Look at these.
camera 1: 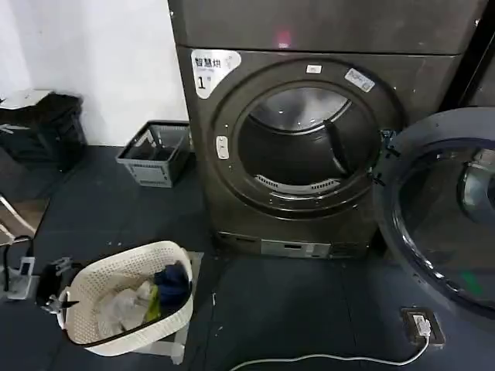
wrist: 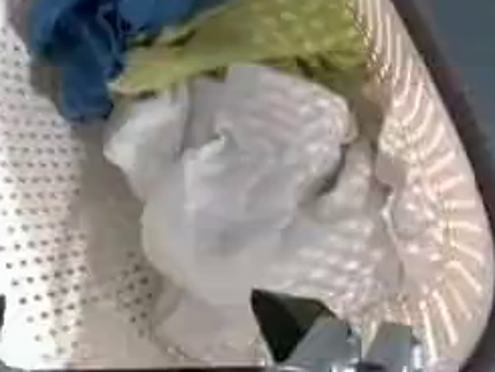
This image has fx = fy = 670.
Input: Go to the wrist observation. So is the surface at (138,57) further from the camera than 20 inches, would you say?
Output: No.
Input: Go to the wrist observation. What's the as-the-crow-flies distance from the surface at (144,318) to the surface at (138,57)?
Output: 7.6 inches
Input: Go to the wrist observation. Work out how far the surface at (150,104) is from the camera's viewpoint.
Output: The surface at (150,104) sits about 16.8 inches away.
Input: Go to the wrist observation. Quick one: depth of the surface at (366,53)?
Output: Around 15.6 inches.
